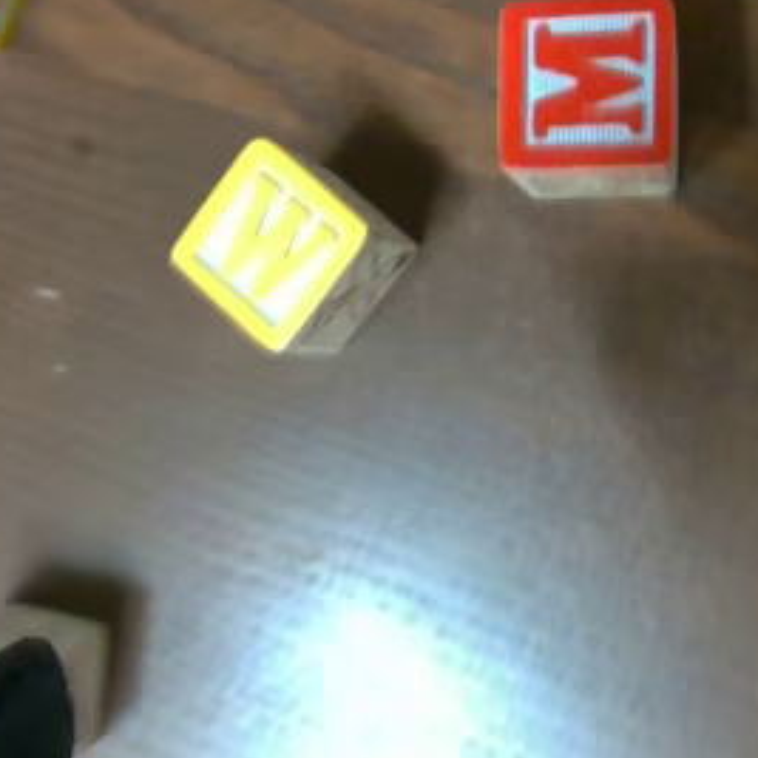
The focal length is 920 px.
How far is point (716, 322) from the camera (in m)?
0.183
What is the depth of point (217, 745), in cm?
20.9
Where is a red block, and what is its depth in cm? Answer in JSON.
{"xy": [583, 44], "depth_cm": 15.7}
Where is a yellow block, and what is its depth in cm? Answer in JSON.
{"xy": [273, 237], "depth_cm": 17.0}
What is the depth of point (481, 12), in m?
0.191
